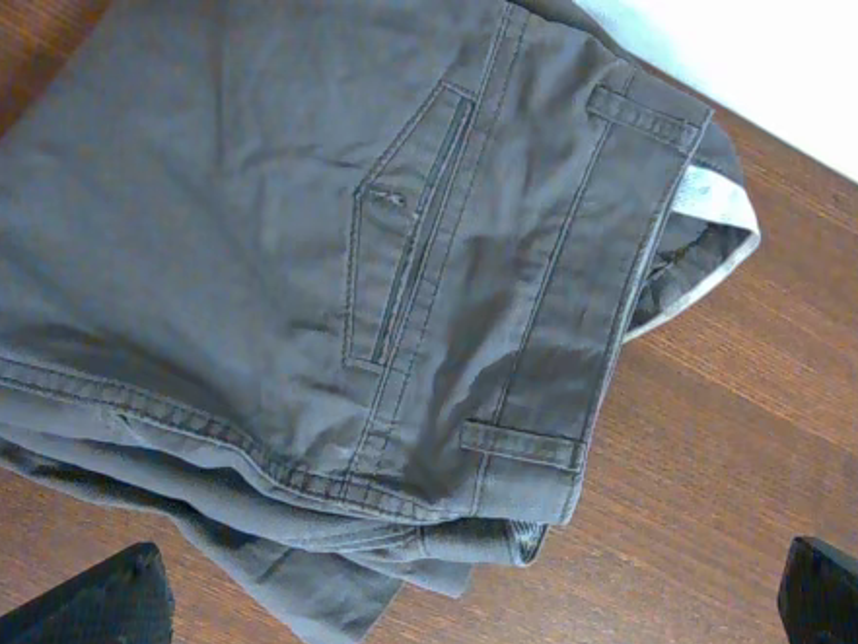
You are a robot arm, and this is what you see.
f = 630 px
With respect to the gripper tips, the lateral displacement of the grey-olive shorts near (304, 292) is 7.0 centimetres to the left.
Along the gripper's pointing direction, the grey-olive shorts near (304, 292) lies ahead of the fingertips by 16.6 centimetres.
